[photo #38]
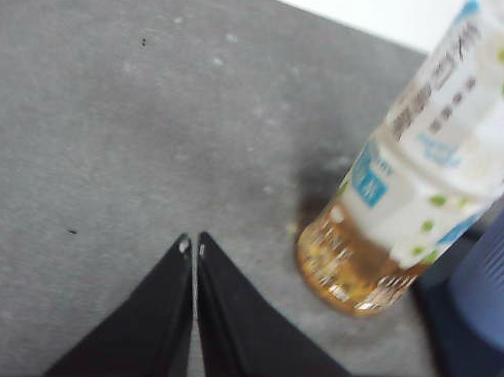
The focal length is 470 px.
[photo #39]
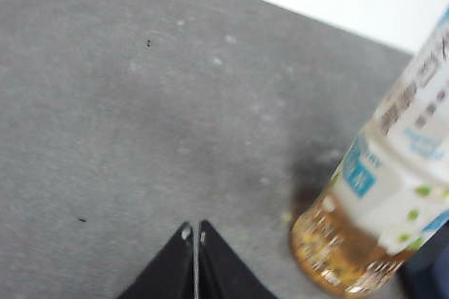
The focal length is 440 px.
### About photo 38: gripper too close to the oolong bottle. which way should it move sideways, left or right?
left

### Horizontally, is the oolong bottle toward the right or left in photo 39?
right

